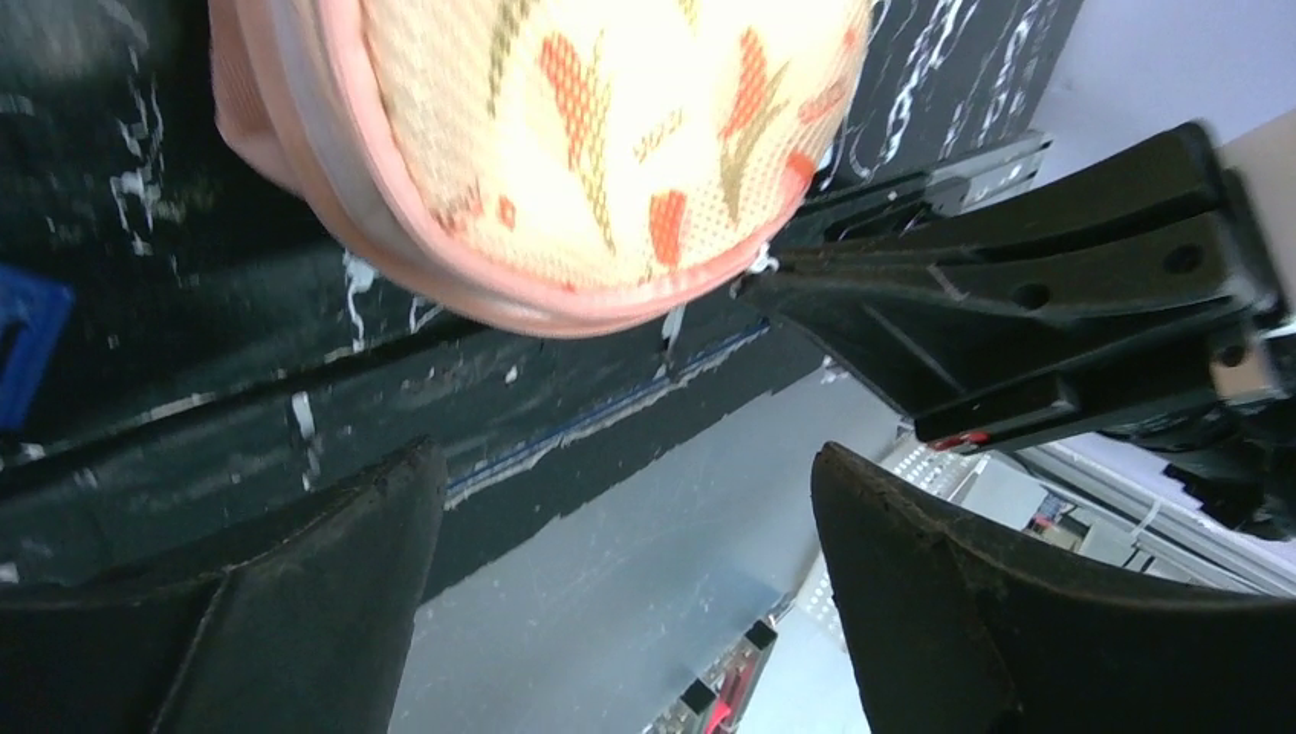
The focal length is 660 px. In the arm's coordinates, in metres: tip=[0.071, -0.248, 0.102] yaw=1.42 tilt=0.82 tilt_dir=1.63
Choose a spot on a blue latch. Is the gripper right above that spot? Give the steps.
Blue latch: at (34, 297)
Spot straight below the gripper: (413, 296)
Offset right in the image ≈ -0.076 m
Offset up in the image ≈ 0.051 m
Image right, in the arm's axes = (cos(yaw), sin(yaw)) = (cos(1.42), sin(1.42)) = (0.150, 0.989)
Image up, in the arm's axes = (-sin(yaw), cos(yaw)) = (-0.989, 0.150)
Move = offset right * image right + offset up * image up = -0.076 * (0.150, 0.989) + 0.051 * (-0.989, 0.150) = (-0.062, -0.068) m
Goal = tip + move = (0.071, -0.248) + (-0.062, -0.068) = (0.009, -0.316) m
Length of the move = sqrt((-0.062)^2 + (-0.068)^2) = 0.092 m
Lined up (within 0.02 m)? 0.092 >= 0.02, so no
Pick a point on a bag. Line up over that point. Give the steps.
Bag: at (650, 176)
Spot straight below the gripper: (413, 296)
Offset right in the image ≈ 0.043 m
Offset up in the image ≈ 0.040 m
Image right, in the arm's axes = (cos(yaw), sin(yaw)) = (cos(1.42), sin(1.42)) = (0.150, 0.989)
Image up, in the arm's axes = (-sin(yaw), cos(yaw)) = (-0.989, 0.150)
Move = offset right * image right + offset up * image up = 0.043 * (0.150, 0.989) + 0.040 * (-0.989, 0.150) = (-0.033, 0.049) m
Goal = tip + move = (0.071, -0.248) + (-0.033, 0.049) = (0.038, -0.199) m
Length of the move = sqrt((-0.033)^2 + 0.049^2) = 0.059 m
Already lined up (within 0.02 m)? 0.059 >= 0.02, so no
